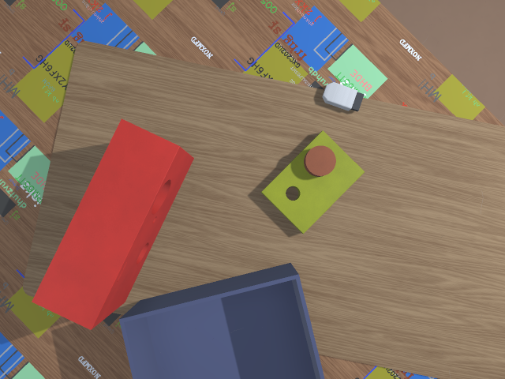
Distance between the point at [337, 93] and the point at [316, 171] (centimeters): 10.1
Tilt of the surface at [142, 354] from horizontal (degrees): 90
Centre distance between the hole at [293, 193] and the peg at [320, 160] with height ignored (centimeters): 4.8
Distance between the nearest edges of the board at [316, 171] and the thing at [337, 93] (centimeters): 3.6
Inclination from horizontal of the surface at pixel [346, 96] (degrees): 0
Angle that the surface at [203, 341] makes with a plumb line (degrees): 90
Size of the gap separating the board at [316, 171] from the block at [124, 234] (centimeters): 9.1
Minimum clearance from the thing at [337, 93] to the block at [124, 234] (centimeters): 17.3
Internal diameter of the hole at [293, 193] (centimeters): 1.7
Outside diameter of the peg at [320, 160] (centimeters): 3.5
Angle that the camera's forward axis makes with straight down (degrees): 2
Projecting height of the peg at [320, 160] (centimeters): 1.4
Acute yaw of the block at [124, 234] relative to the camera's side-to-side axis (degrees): 65
